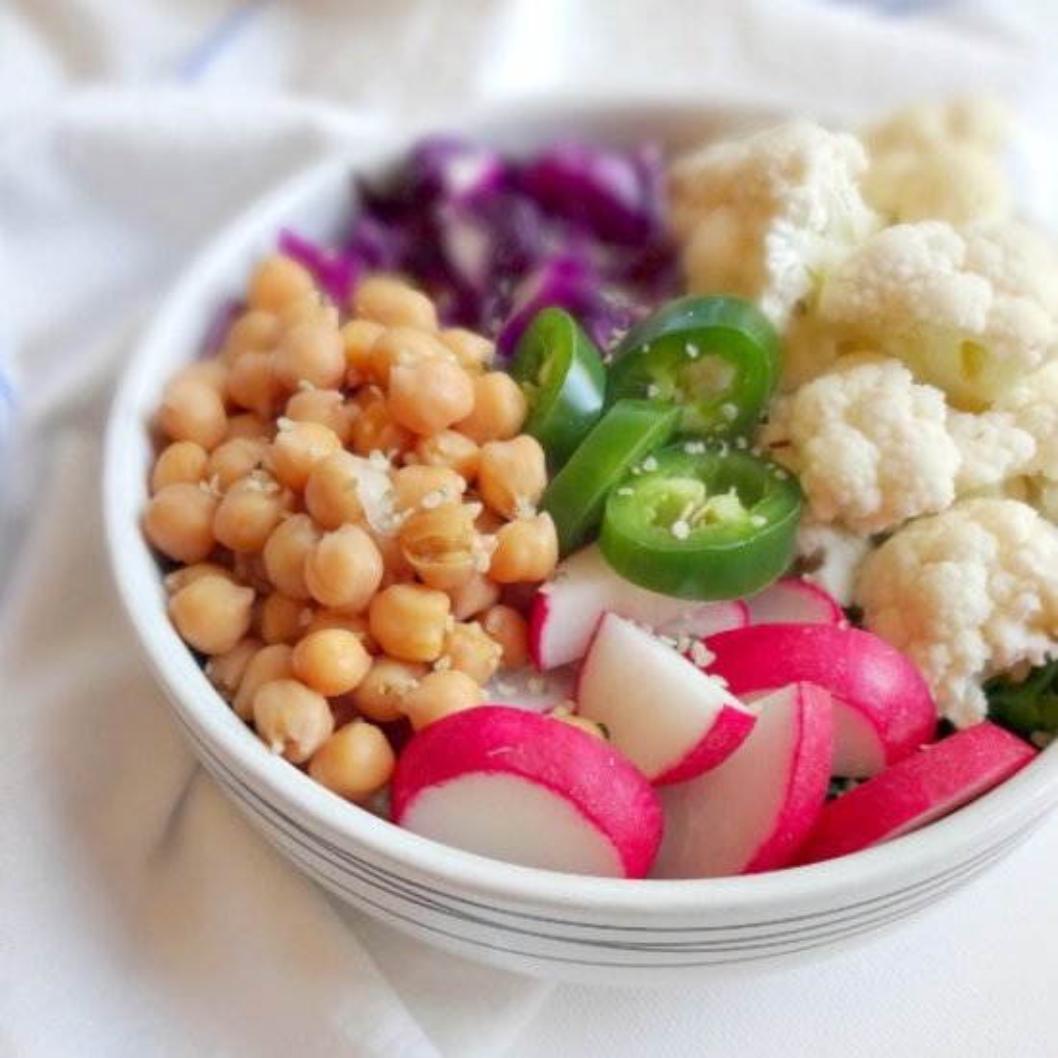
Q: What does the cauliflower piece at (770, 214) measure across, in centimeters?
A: About 3.1 cm.
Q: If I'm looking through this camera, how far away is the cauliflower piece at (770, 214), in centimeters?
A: About 32.0 cm.
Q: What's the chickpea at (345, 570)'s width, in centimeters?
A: About 1.0 cm.
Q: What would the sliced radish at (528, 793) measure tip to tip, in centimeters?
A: About 3.4 cm.
